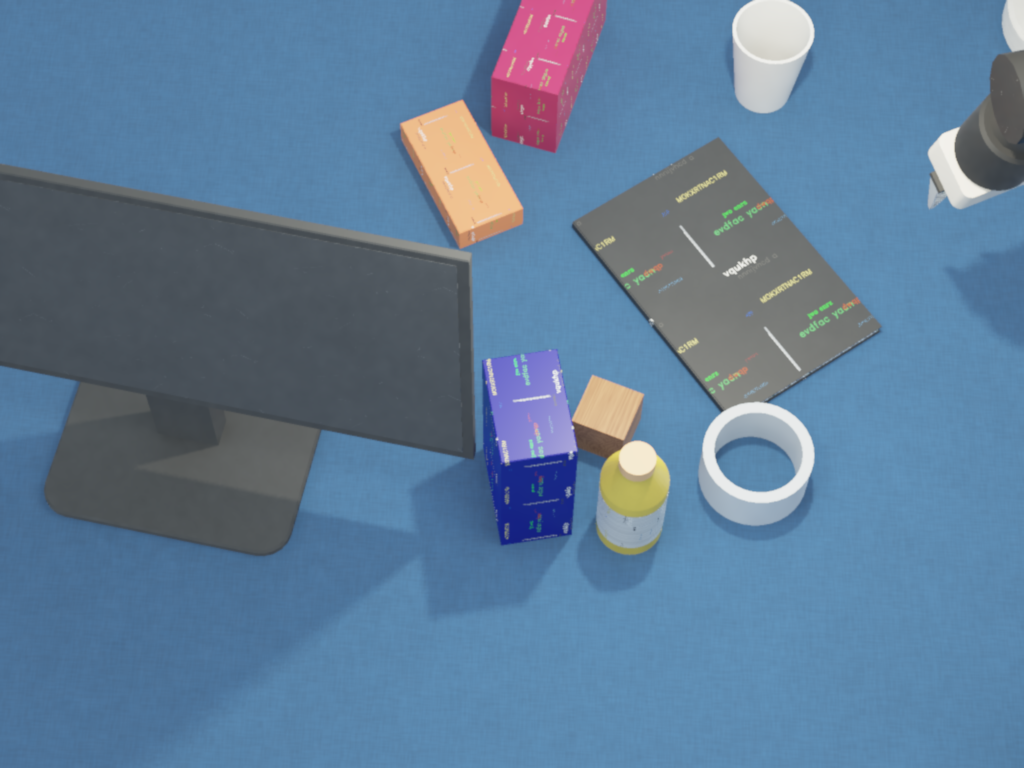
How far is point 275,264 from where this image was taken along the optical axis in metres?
1.548

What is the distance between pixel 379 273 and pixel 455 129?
1.681 feet

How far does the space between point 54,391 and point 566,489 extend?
48.2cm

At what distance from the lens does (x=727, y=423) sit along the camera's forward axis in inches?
72.99

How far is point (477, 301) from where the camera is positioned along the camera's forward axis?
1960mm

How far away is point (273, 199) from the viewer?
6.590 feet

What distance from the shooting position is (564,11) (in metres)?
1.990

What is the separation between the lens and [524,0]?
6.547ft

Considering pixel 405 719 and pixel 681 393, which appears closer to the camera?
pixel 405 719

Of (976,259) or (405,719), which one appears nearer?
(405,719)

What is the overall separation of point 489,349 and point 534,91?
0.239 m

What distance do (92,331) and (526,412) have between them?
1.151 feet

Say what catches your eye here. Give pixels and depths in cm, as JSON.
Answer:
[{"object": "box", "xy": [461, 174], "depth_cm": 198.9}]

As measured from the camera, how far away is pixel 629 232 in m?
1.982

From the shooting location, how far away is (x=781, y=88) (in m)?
2.015

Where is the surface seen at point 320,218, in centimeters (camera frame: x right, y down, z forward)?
(-17.8, -15.4, 199.9)

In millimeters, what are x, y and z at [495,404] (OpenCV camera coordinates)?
(-13, 16, 1724)
